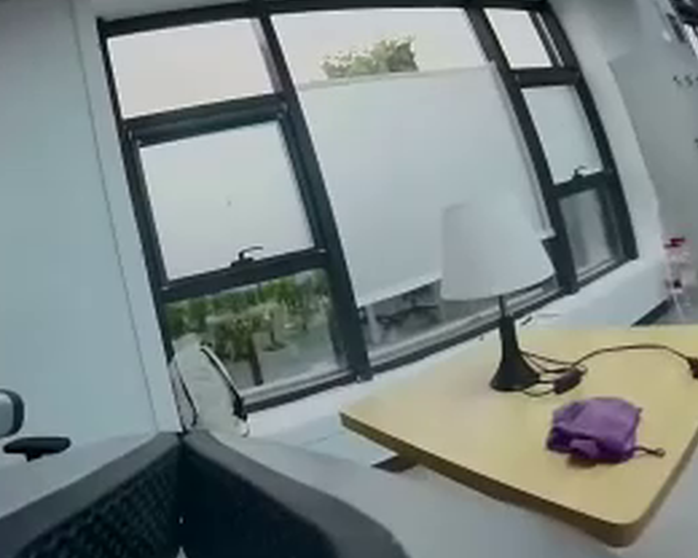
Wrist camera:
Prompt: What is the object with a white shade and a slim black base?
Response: It is a table lamp.

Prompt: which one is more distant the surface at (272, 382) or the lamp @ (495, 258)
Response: surface at (272, 382)

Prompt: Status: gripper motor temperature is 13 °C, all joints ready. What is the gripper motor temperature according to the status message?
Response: The gripper motor temperature is 13 °C.

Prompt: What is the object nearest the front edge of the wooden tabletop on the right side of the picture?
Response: It is a purple drawstring pouch.

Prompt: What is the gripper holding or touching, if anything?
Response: Nothing that can be seen

